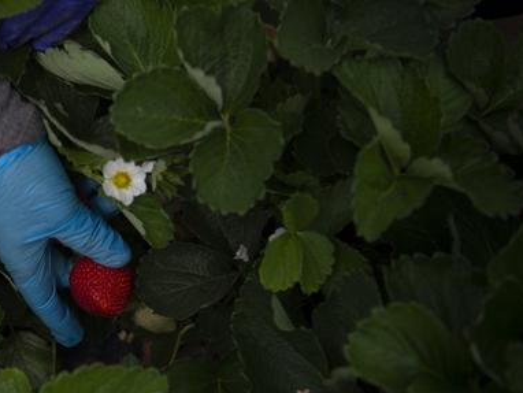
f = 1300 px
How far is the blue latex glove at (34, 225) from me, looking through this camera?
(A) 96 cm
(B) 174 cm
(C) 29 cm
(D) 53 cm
(A) 96 cm
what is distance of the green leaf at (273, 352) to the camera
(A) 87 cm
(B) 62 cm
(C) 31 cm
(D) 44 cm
(A) 87 cm
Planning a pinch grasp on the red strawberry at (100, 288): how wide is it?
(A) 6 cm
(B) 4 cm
(B) 4 cm
